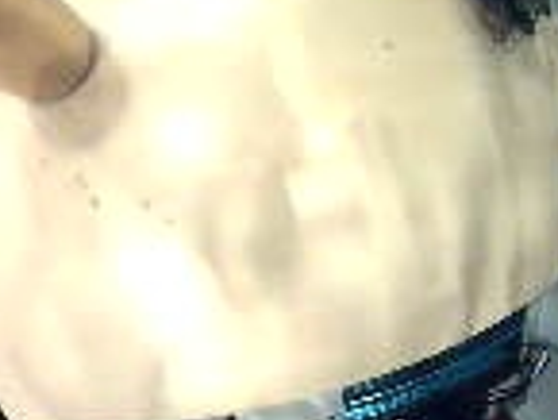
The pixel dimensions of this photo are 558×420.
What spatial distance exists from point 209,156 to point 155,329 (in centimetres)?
18.1

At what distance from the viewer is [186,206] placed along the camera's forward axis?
25.8cm

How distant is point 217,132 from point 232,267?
12.4 centimetres

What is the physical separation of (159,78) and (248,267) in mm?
195

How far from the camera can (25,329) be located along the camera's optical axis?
228mm

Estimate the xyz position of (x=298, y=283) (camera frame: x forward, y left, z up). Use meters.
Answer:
(0.279, -0.020, -0.067)

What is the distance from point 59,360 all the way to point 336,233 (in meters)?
0.340

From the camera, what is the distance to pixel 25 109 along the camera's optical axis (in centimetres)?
22.3

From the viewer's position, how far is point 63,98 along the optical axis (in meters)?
0.225

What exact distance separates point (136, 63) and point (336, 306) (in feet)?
0.981

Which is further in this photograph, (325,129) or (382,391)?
(382,391)

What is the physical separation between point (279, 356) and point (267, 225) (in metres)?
0.133

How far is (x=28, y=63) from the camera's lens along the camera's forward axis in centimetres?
15.2

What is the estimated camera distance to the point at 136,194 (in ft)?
0.817

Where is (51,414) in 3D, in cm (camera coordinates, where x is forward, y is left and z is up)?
(23.6, 27.8, -27.8)

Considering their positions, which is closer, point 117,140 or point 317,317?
point 117,140

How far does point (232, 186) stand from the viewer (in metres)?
0.264

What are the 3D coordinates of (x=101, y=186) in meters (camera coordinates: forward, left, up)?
(0.242, 0.164, 0.029)

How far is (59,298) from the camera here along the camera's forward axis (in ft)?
0.777

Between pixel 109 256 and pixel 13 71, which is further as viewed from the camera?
pixel 109 256

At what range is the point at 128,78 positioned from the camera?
244 mm
